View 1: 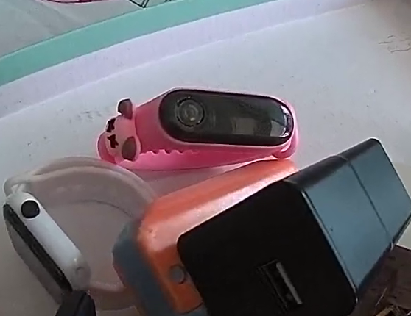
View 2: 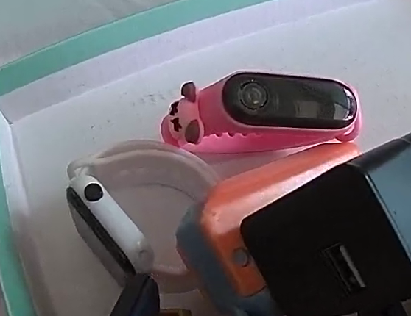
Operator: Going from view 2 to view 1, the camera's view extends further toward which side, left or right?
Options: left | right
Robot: right
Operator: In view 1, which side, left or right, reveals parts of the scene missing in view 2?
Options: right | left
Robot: right
